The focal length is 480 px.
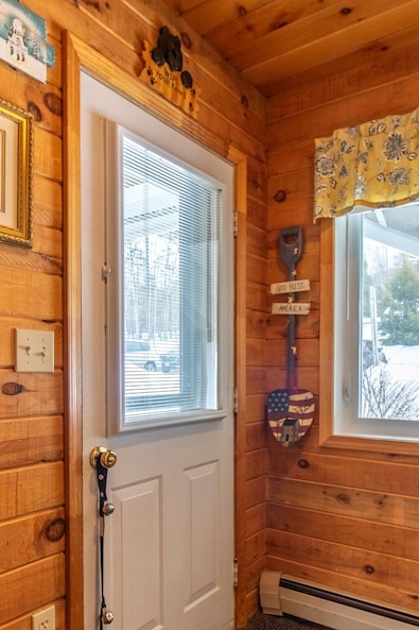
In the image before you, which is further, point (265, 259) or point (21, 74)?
point (265, 259)

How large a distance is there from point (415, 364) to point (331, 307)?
18.0 inches

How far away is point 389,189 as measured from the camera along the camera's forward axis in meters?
2.14

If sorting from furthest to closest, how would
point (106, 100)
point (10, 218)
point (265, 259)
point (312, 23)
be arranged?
1. point (265, 259)
2. point (312, 23)
3. point (106, 100)
4. point (10, 218)

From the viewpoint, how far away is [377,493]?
6.76ft

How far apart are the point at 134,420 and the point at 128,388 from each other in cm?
11

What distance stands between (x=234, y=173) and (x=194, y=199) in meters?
0.36

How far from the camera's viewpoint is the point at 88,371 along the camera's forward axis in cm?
153

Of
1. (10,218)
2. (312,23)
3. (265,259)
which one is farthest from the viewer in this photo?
(265,259)

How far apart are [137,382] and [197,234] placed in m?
0.70

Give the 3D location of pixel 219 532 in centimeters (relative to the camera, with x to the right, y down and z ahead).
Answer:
(4, 97, 203)

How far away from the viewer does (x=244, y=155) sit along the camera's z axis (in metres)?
2.37

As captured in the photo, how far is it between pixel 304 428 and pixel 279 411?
0.47 ft

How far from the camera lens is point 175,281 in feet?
6.29

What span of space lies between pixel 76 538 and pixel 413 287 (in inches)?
67.0

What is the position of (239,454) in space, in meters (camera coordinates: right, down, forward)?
(0.14, 0.65, 2.18)

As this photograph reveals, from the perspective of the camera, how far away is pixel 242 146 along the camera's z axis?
239 cm

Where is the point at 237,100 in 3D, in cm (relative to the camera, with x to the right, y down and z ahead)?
(13, -96, 239)

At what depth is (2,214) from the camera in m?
1.34

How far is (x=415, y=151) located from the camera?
211 centimetres

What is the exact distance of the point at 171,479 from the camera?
5.93 ft

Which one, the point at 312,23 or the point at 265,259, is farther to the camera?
the point at 265,259

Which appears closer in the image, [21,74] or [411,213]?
[21,74]
